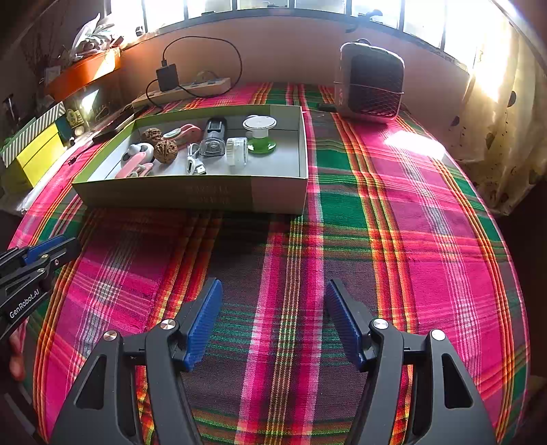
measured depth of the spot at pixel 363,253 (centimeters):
13.9
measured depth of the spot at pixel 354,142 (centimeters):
23.4
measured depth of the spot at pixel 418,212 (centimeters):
16.4
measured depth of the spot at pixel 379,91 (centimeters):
23.4
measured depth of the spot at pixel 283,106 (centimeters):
21.9
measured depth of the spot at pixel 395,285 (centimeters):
12.2
